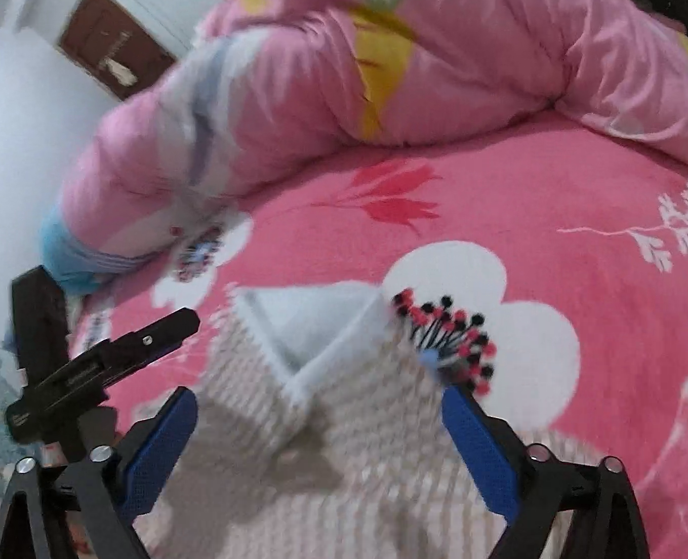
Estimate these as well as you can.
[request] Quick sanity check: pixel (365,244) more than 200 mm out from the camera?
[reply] yes
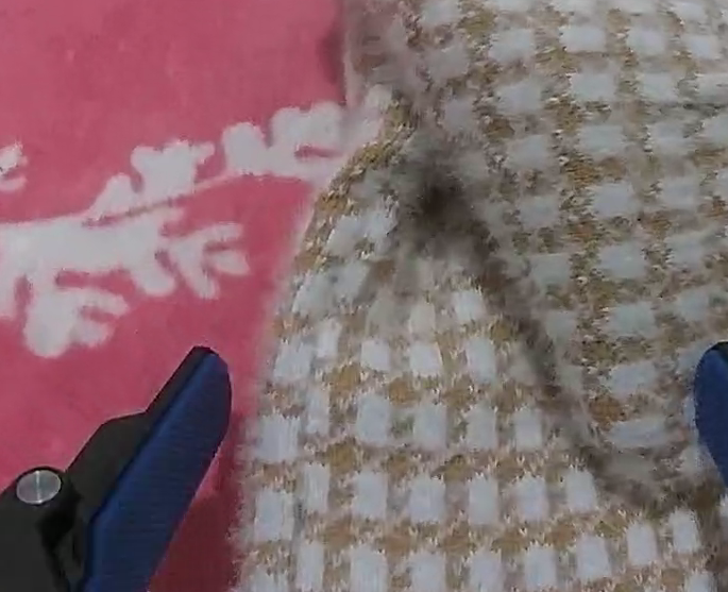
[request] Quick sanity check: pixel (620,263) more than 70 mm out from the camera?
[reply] yes
